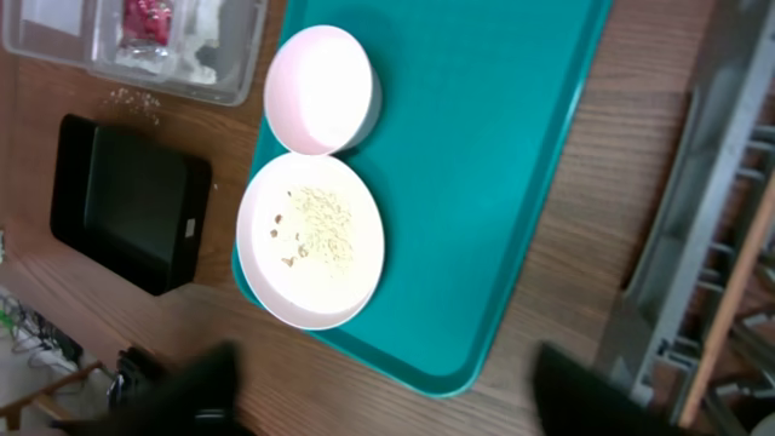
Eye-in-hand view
The approach-axis offset between the TCP and the bowl at (308, 207) is 31 centimetres.
Compared with the jaws, the bowl at (308, 207) is off to the left.
